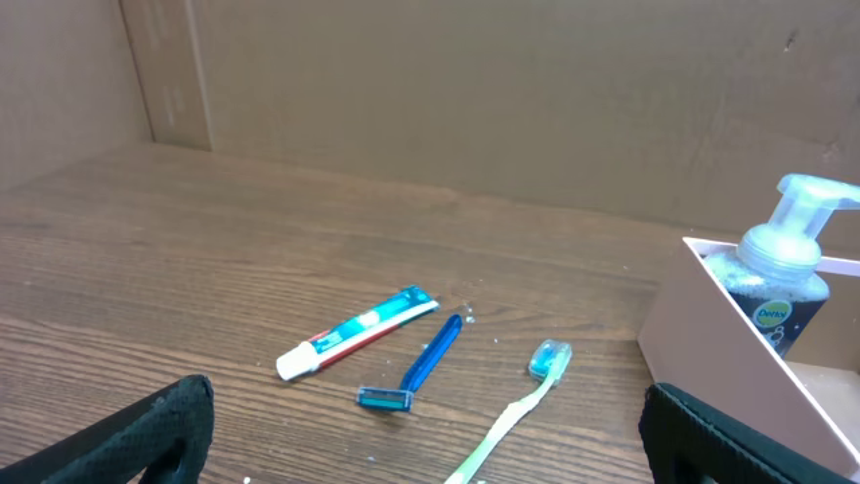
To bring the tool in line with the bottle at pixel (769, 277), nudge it right.
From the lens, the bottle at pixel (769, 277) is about 28cm away.
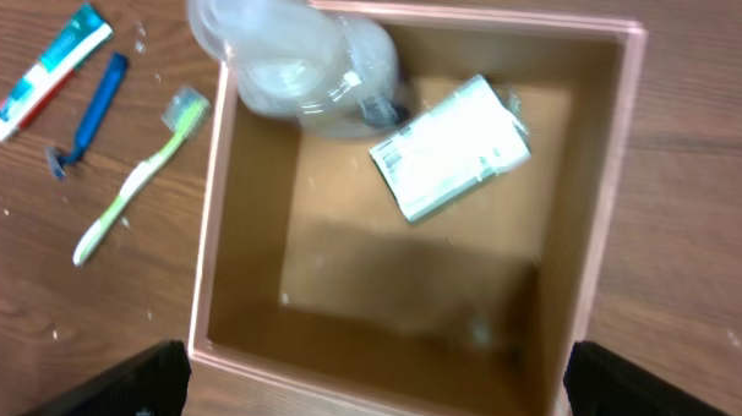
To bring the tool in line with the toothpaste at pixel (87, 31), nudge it left.
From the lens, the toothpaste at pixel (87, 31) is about 33cm away.
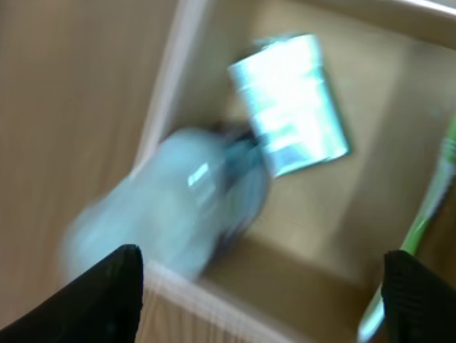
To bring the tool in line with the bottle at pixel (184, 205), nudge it left.
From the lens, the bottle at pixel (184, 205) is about 20cm away.
